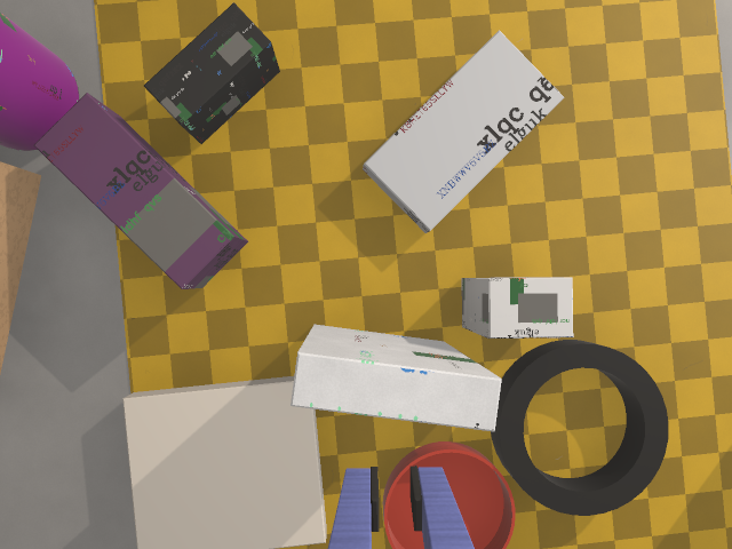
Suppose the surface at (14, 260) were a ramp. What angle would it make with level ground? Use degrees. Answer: roughly 90°
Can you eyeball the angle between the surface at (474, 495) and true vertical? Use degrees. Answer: roughly 90°
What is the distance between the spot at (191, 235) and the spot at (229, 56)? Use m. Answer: roughly 0.102m
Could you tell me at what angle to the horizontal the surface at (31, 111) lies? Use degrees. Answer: roughly 90°
